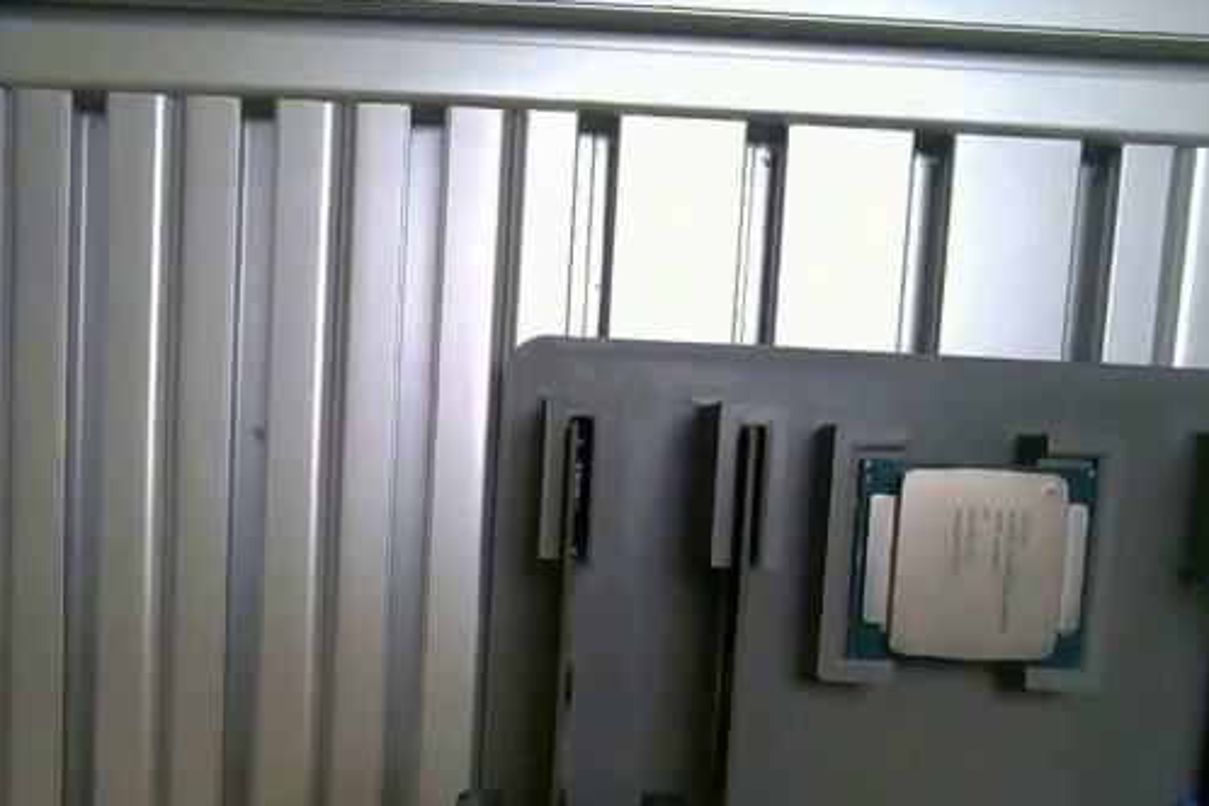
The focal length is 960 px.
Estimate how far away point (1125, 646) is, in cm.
22.3
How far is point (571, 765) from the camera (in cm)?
22.8
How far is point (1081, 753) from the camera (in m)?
0.225
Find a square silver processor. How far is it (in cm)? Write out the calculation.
Pixel: (979, 549)
Edge pixels: (973, 658), (987, 469)
Apparent size = √((987 − 973)² + (658 − 469)²) = 190 px
Real size ≈ 4.2 cm
Depth = focal length × real size / apparent size = 960 × 4.2 / 190 = 21.2 cm
